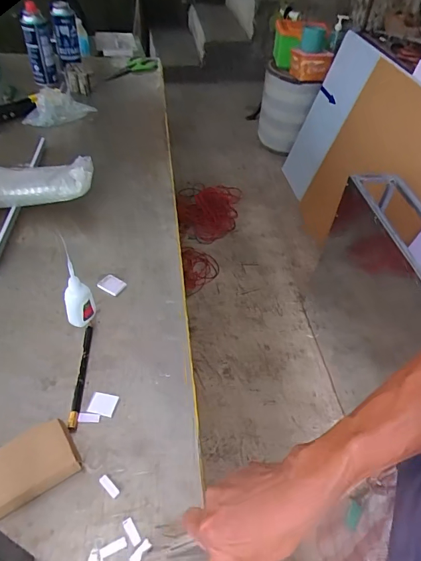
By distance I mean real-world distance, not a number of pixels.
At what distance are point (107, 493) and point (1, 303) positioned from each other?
31.6 centimetres

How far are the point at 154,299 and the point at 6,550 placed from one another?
35.1 centimetres

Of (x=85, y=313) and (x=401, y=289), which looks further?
(x=401, y=289)

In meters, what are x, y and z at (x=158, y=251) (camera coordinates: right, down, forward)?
(-0.090, -0.050, 0.691)

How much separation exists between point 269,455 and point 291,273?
31.26 inches

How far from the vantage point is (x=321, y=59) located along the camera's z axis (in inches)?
75.96

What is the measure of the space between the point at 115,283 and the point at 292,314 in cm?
109.6

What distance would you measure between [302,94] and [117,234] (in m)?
1.891

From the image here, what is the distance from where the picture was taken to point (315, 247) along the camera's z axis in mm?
1820

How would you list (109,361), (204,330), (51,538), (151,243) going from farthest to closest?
(204,330) > (151,243) > (109,361) > (51,538)

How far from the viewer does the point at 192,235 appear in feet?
6.070

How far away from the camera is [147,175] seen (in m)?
0.856

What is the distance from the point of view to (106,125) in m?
0.966

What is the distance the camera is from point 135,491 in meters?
0.436

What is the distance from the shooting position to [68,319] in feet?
1.861

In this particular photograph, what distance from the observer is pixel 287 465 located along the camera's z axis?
1.117 feet

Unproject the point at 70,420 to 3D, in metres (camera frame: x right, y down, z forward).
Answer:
(-0.164, 0.164, 0.476)

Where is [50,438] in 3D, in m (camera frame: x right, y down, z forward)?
(-0.172, 0.170, 0.437)

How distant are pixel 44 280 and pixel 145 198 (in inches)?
10.65

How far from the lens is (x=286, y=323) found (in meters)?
1.566

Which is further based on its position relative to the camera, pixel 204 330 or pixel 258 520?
pixel 204 330

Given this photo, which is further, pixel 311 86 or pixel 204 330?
pixel 311 86

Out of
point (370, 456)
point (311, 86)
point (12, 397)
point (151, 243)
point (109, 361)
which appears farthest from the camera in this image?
point (311, 86)
